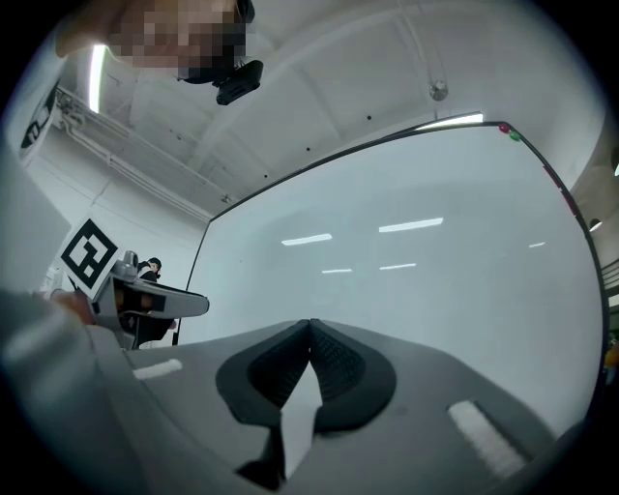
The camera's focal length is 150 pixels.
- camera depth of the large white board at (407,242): 185 millimetres
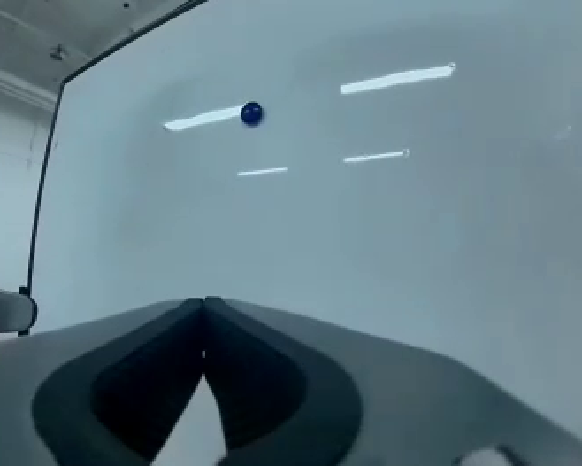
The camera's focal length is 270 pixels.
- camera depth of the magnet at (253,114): 308 millimetres
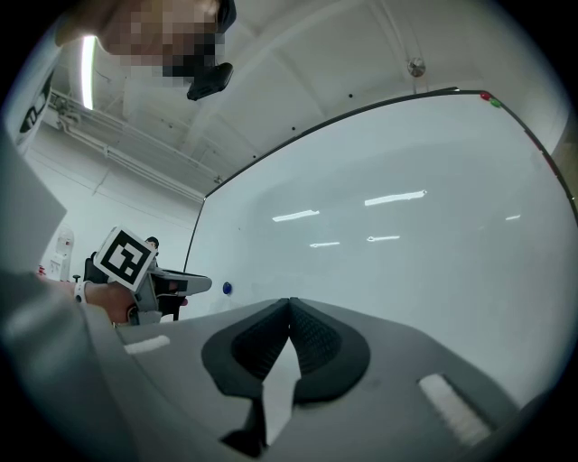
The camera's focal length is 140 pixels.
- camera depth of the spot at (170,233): 2119 millimetres
